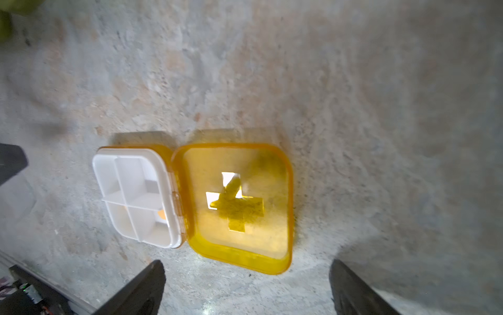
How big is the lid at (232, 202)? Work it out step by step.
Real span ≈ 7.8 cm
Opposite edges: (231, 143), (234, 264)
Apparent span = √((234 − 231)² + (264 − 143)²) = 121 px
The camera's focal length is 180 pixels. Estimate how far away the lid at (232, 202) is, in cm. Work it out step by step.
Distance = focal length × real span / apparent span = 180 × 7.8 / 121 = 11.6 cm
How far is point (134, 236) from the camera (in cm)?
14.9
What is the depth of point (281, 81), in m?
0.081
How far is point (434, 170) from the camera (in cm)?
7.0
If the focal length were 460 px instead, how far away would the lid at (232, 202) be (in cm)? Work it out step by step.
Distance = focal length × real span / apparent span = 460 × 7.8 / 121 = 29.7 cm
